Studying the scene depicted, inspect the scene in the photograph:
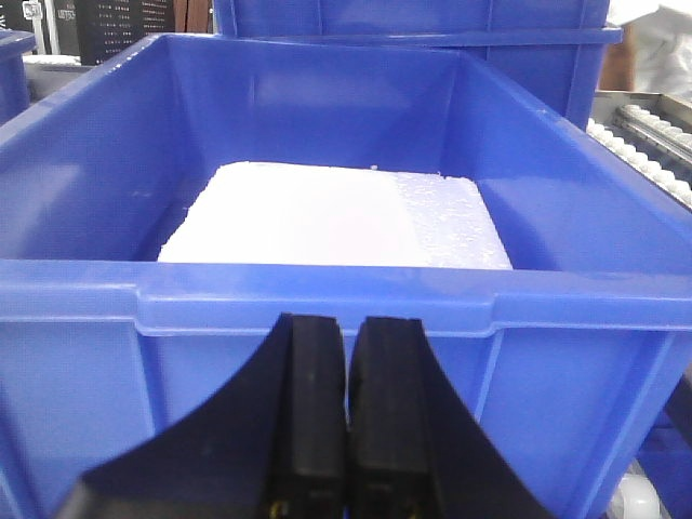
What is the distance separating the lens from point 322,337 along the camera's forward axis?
0.357 ft

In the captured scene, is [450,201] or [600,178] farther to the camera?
[450,201]

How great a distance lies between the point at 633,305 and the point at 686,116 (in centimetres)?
102.8

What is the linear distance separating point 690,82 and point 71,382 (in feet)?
4.134

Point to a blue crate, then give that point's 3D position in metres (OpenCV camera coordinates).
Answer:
(541,304), at (0.074, 0.025, 0.190)

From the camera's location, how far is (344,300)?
6.86 inches

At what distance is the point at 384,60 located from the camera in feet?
1.986

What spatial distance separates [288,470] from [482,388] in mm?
159

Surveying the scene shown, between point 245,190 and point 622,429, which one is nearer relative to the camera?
point 622,429

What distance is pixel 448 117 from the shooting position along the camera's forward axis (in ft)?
2.061

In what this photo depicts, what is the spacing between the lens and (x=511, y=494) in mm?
69

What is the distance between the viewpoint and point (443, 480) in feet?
0.232

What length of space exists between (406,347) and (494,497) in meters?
0.039

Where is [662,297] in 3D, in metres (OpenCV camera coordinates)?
(0.118, 0.023, 0.193)

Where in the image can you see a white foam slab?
[325,216]

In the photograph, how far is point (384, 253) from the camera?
0.384 meters

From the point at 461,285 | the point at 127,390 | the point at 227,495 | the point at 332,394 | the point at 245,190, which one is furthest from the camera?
the point at 245,190

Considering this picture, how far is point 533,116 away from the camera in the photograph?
389mm

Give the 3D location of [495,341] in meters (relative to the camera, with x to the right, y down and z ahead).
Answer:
(0.062, 0.041, 0.203)
